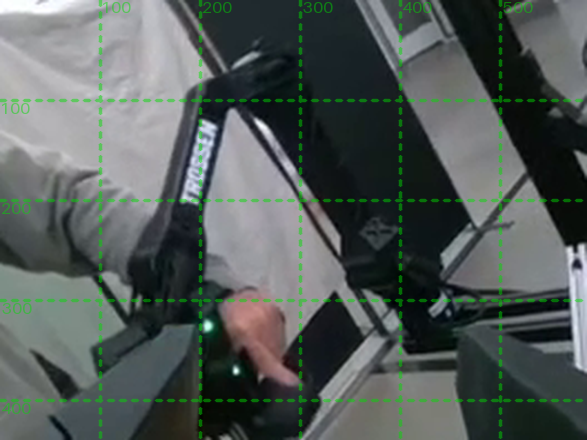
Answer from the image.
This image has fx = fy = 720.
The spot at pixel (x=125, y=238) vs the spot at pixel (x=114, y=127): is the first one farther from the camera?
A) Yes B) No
B
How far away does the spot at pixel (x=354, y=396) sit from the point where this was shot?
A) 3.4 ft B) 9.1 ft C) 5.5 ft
B
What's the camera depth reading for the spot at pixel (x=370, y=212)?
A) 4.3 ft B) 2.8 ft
B
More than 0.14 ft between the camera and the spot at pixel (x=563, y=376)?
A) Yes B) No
A
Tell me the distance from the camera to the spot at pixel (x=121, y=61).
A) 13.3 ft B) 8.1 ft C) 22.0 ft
B
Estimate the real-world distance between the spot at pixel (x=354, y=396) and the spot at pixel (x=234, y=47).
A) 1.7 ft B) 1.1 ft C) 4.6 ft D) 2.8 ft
C
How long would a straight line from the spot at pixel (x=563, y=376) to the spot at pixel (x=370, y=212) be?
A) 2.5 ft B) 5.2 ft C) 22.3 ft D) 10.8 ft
A
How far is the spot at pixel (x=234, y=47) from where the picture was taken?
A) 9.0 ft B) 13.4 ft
A
